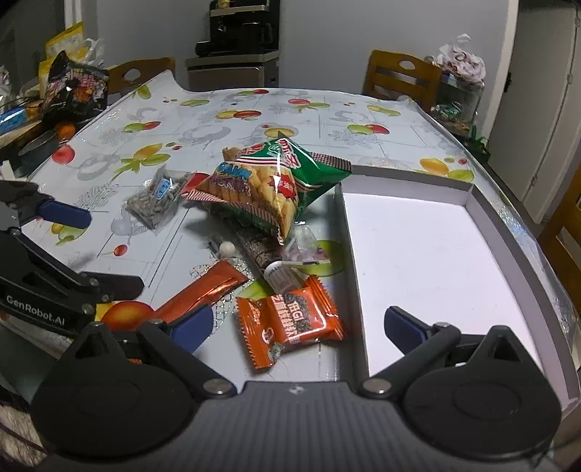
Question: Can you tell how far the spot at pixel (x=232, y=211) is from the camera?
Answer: 9.9 inches.

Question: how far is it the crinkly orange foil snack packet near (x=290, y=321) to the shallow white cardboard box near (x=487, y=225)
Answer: 10.3 inches.

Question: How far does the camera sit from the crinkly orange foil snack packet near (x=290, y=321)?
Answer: 7.1 inches.

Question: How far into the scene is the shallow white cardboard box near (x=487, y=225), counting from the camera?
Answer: 10.5 inches.

